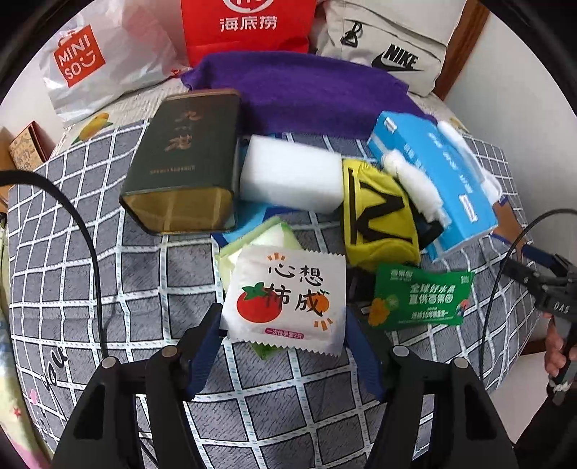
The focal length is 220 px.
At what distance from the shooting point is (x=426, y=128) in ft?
0.58

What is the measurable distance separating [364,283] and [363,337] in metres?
0.09

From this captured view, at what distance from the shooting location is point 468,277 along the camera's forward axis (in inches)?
6.20

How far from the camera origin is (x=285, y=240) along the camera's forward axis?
0.14 metres

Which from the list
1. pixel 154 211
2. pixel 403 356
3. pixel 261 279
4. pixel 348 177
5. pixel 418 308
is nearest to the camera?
pixel 403 356

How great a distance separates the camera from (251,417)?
0.12 meters

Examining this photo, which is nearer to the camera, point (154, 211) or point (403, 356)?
point (403, 356)

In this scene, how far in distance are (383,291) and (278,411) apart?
114mm

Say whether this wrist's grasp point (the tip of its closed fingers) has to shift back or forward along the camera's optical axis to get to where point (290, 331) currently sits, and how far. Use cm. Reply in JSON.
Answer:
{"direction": "back", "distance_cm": 3.1}

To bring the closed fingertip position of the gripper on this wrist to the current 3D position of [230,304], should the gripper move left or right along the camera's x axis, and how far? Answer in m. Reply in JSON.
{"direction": "left", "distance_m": 0.026}

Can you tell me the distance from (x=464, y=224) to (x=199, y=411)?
0.24 metres

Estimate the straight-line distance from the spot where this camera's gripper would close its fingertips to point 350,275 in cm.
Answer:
6.0

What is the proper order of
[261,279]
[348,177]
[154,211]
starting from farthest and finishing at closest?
[348,177]
[154,211]
[261,279]

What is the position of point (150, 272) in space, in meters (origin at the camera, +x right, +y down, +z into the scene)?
(-0.102, 0.016, 0.146)

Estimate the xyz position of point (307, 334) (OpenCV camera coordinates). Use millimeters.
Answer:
(11, 39, 99)

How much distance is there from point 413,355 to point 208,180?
13.2cm

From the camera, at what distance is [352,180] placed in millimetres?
178

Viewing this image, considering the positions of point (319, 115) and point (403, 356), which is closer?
point (403, 356)

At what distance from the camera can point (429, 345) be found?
15.4 centimetres

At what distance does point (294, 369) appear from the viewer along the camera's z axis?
0.14m

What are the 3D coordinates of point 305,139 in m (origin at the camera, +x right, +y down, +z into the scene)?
(0.023, -0.121, 0.219)

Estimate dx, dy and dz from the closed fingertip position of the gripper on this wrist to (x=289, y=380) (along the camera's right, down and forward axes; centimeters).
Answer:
(0.3, 5.5, 0.4)

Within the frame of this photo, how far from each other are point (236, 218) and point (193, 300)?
0.219ft

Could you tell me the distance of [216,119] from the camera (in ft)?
0.45

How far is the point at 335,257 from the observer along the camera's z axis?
0.12 metres

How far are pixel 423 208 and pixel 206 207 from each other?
0.534 feet

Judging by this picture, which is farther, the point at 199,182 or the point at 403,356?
the point at 199,182
